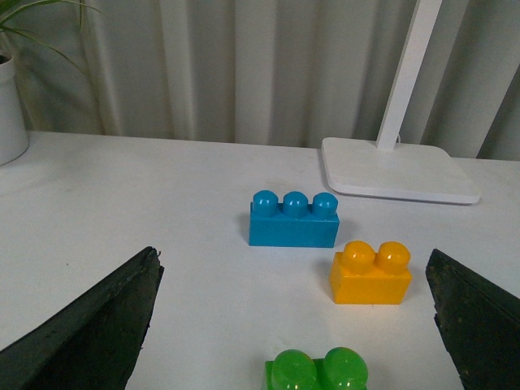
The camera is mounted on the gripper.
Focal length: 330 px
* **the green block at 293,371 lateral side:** right
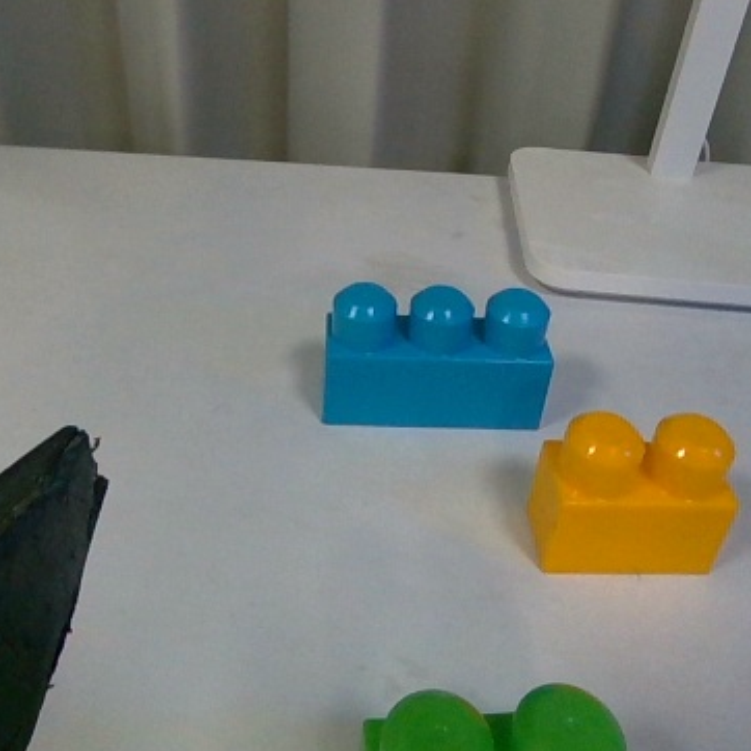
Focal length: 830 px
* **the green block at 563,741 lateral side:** right
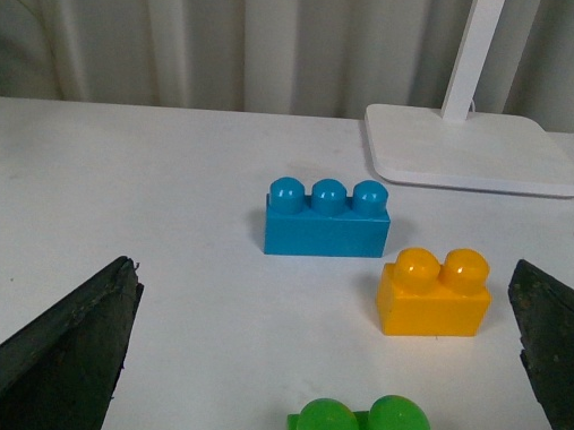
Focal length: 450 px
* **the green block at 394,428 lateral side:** right
